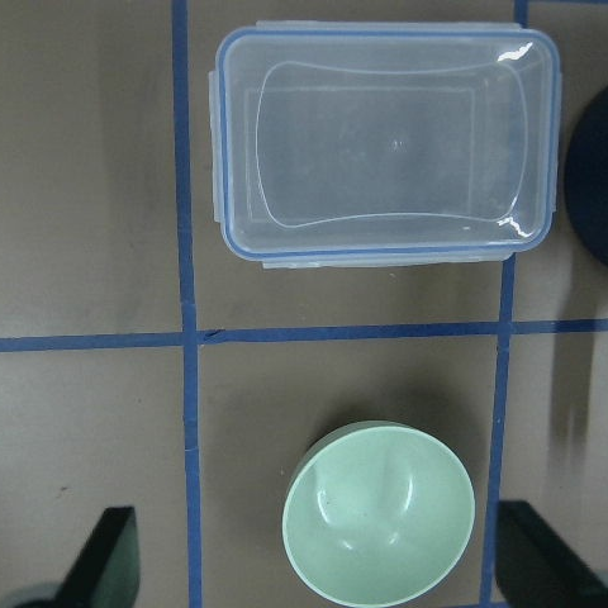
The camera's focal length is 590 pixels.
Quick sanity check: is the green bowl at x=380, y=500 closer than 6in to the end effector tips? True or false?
false
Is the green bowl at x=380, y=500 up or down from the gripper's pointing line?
down
